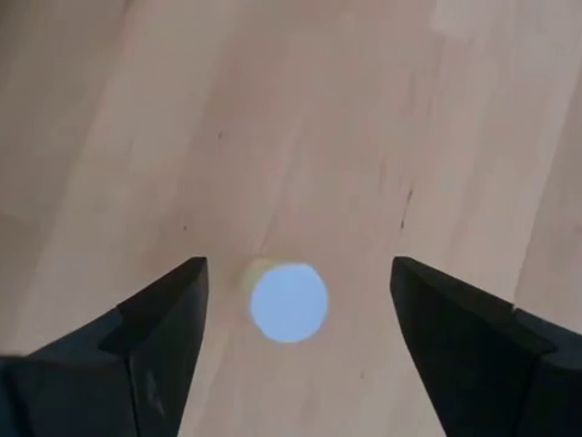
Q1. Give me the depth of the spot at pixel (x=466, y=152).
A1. 8.6 in, roughly.

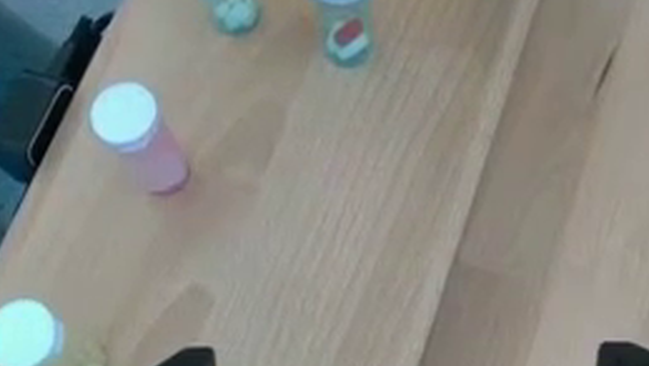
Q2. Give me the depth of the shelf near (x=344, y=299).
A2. 13.7 in, roughly.

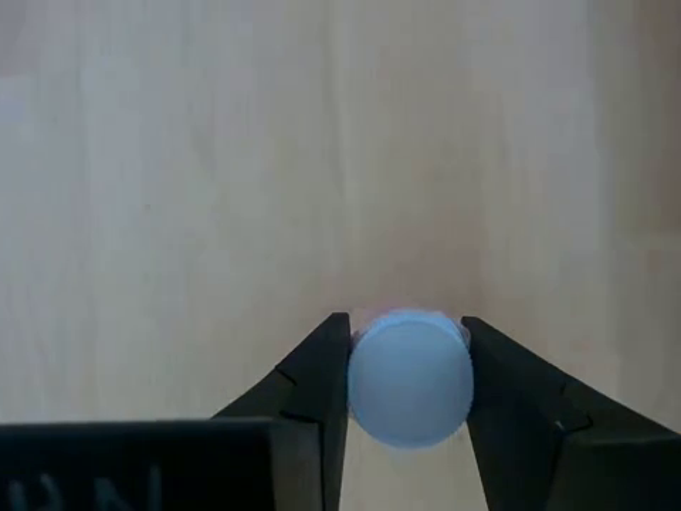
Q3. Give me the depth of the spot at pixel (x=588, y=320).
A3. 6.2 in, roughly.

